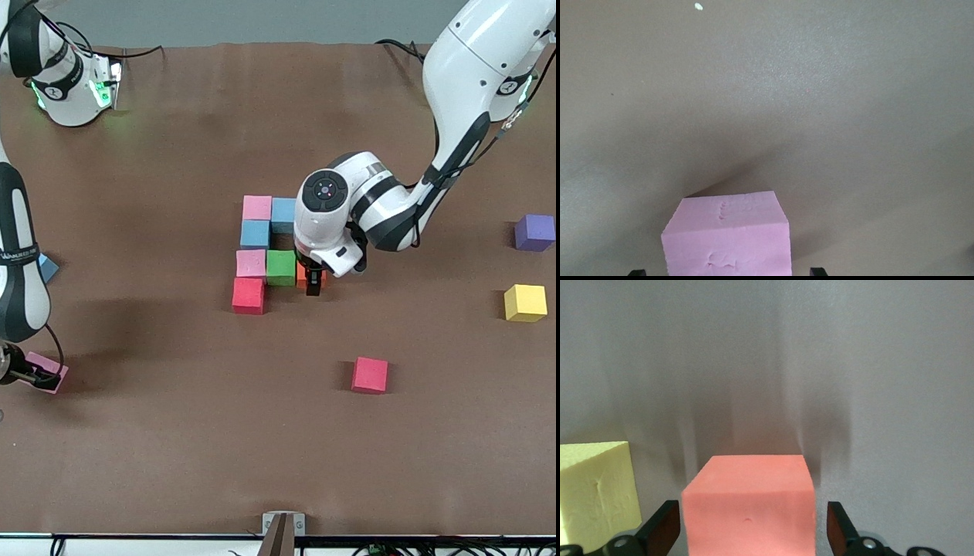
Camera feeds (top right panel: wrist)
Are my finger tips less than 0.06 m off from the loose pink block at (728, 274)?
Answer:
Yep.
